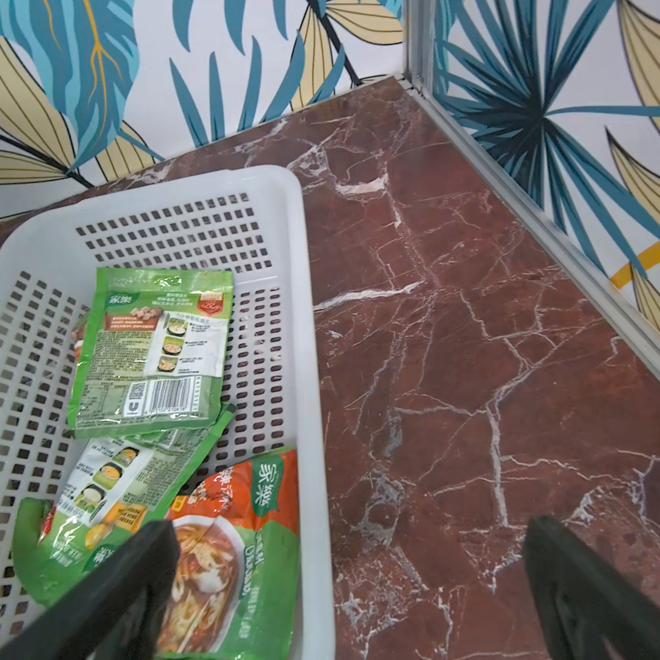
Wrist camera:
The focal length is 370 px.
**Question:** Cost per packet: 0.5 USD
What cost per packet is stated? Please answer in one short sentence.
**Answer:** The stated cost per packet is 0.5 USD.

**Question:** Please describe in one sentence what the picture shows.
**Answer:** The picture shows a white perforated plastic basket holding several colourful food packets on a reddish-brown marbled surface, beside walls decorated with a leaf pattern, with dark gripper fingers at the lower edge.

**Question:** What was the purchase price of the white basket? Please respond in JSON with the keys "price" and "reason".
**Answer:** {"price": null, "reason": "The purchase price of the basket cannot be determined from the photo."}

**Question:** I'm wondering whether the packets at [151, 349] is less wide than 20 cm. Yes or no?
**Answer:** yes

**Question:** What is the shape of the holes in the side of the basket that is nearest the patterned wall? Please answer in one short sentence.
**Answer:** The holes are small rectangles with rounded corners.

